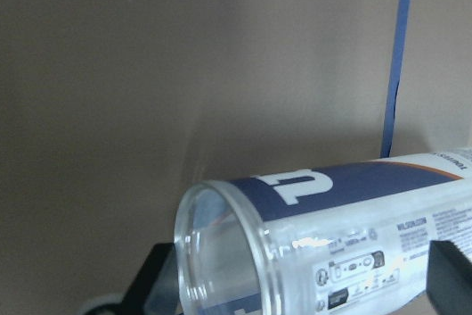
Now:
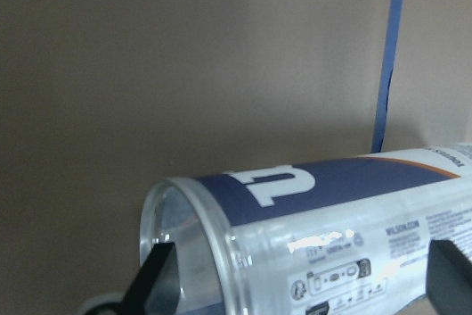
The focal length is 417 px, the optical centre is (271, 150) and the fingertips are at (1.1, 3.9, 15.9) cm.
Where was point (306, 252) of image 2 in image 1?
[328, 244]
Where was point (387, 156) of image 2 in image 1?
[395, 160]
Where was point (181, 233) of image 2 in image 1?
[211, 231]
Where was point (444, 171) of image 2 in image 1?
[448, 174]
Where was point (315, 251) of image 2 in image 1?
[335, 243]
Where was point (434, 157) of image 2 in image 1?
[438, 161]
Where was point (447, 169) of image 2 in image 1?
[451, 171]
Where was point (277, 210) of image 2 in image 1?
[301, 208]
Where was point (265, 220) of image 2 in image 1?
[292, 217]
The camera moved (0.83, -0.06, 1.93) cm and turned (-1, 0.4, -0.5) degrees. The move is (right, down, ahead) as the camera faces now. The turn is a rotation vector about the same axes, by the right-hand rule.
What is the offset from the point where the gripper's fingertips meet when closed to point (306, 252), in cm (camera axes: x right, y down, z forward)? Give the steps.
Match in image 1: (328, 244)
Lens distortion: small
With the camera's turn undone = (328, 244) rotated by (1, -0.4, 0.5) degrees = (324, 237)
Disparity in x = 324 - 306 = 18 px
Pixels from centre = 324 - 271 = 53 px
Depth = (focal length × move right - pixels from centre × move ahead) / disparity = (417 × 0.83 - 53 × 1.93) / 18 = (346.11 - 102.29) / 18 = 243.82 / 18 = 13.5 cm
Right of the camera = (x - centre x) × depth / focal length = (306 - 271) × 13.5 / 417 = 1.1 cm
Down from the camera = (y - centre y) × depth / focal length = (252 - 150) × 13.5 / 417 = 3.3 cm
From the fingertips = (right, down, depth) - fingertips = (1.1, 3.3, 13.5) - (1.1, 3.9, 15.9) = (0.0, -0.6, -2.4) cm
Would the fingertips close on that exact spot? yes
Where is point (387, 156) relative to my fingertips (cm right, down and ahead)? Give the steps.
Match in image 1: (395, 160)
Lens distortion: small
With the camera's turn undone = (395, 160) rotated by (1, -0.4, 0.5) degrees = (392, 154)
Disparity in x = 392 - 387 = 5 px, too small to triangulate
Depth ≈ 20.4 cm
Right of the camera = (x - centre x) × depth / focal length = (387 - 271) × 20.4 / 417 = 5.7 cm
Down from the camera = (y - centre y) × depth / focal length = (156 - 150) × 20.4 / 417 = 0.3 cm
From the fingertips = (right, down, depth) - fingertips = (5.7, 0.3, 20.4) - (1.1, 3.9, 15.9) = (4.6, -3.6, 4.5) cm
Would the fingertips close on that exact spot? no
